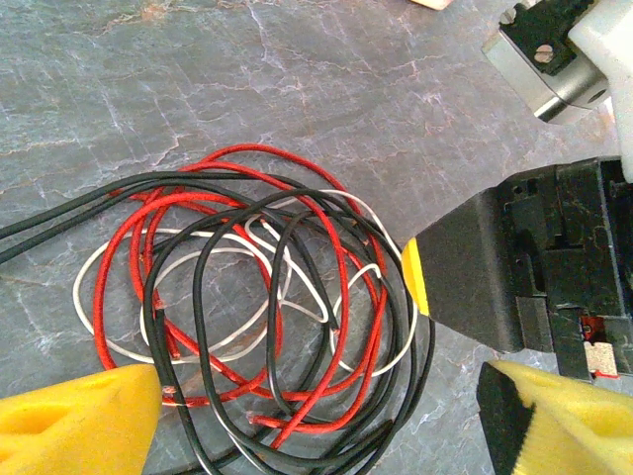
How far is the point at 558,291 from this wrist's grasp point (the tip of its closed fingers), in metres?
0.076

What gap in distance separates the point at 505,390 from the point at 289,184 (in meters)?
0.145

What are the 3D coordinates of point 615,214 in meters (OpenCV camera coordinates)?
(0.079, -0.006, 0.100)

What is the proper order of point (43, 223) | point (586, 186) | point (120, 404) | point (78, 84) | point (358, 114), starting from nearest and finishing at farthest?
point (120, 404) < point (586, 186) < point (43, 223) < point (78, 84) < point (358, 114)

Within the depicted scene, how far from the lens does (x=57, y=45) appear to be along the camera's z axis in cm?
16.6

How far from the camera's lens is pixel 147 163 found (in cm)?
17.0

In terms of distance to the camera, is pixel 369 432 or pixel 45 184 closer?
pixel 45 184

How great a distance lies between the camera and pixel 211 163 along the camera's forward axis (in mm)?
179

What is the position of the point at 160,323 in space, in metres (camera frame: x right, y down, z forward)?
(-0.054, 0.031, 0.140)

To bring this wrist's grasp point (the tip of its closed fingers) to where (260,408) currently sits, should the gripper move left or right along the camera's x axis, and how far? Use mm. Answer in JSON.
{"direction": "left", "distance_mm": 22}

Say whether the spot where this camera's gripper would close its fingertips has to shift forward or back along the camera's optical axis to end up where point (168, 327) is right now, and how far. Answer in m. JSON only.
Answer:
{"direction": "forward", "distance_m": 0.050}

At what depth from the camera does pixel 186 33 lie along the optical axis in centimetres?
20.3

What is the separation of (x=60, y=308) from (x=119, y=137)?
75 mm

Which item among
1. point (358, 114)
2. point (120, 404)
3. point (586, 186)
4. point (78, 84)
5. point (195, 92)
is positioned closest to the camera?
point (120, 404)

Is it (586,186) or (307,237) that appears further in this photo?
(307,237)

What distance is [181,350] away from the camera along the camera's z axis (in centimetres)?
15.2

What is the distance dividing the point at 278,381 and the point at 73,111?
14.3cm

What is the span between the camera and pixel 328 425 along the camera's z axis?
163 mm

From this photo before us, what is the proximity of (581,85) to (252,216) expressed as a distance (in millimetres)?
132

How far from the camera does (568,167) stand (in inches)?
4.20

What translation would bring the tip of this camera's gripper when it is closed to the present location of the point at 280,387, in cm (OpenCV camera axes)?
(-1.5, 3.0, 7.5)

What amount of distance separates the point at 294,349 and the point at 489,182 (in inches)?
8.68

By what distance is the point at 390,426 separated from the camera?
0.613 ft

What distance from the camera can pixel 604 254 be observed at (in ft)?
0.328

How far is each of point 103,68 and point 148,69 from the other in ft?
0.066

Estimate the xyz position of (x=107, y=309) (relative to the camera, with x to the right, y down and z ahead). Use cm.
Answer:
(-7.6, 2.6, 14.4)

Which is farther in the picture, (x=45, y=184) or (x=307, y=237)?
(x=307, y=237)
